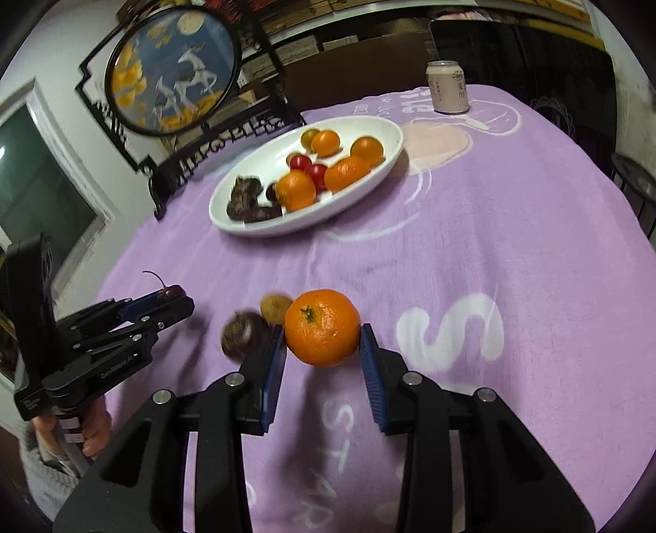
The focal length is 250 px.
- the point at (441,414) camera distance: 57 millimeters.
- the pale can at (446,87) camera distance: 285 millimeters.
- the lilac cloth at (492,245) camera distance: 155 millimeters.
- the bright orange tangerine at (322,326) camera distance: 109 millimeters.
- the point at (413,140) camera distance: 290 millimeters.
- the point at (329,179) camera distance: 228 millimeters.
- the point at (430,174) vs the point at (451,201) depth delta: 34 millimeters.
